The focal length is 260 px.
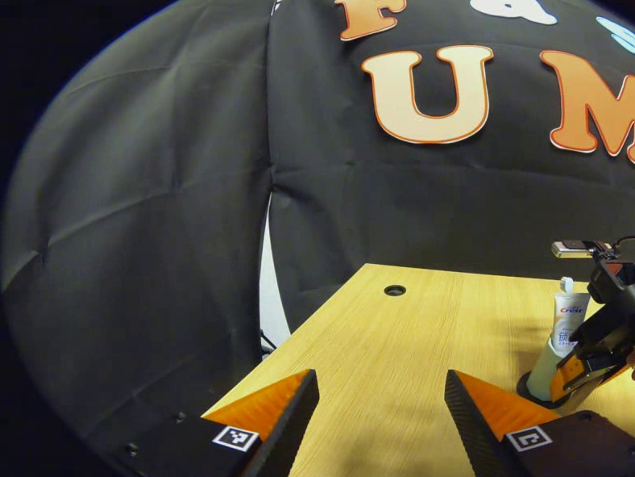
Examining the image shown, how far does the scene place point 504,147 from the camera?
1.414ft

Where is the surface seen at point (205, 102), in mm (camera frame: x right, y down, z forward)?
(-299, -374, 508)

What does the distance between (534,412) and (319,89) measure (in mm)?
799

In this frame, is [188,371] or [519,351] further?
[188,371]

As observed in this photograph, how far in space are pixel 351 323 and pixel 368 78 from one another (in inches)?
26.67

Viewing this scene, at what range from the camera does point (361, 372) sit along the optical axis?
35.3 cm

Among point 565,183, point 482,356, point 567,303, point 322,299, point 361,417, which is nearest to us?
point 567,303

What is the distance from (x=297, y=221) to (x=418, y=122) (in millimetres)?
431

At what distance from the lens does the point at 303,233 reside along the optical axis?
72.6cm

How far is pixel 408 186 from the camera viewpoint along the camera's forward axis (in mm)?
603

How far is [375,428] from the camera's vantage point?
24.2 centimetres

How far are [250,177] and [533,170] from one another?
0.689 metres

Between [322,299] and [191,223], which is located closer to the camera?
[191,223]

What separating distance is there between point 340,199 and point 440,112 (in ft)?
1.205

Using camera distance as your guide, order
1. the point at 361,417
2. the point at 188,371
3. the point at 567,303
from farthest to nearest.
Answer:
the point at 188,371
the point at 361,417
the point at 567,303

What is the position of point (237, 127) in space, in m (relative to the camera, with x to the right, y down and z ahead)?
(-0.224, -0.321, 0.594)

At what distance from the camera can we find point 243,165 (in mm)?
630

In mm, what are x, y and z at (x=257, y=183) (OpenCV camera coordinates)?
(-166, -166, 669)

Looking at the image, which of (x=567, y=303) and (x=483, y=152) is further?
(x=483, y=152)

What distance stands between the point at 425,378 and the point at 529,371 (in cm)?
17.8

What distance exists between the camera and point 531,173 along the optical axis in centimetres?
41.4

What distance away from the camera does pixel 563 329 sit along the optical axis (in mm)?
188

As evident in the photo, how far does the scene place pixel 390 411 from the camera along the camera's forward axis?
0.265 m
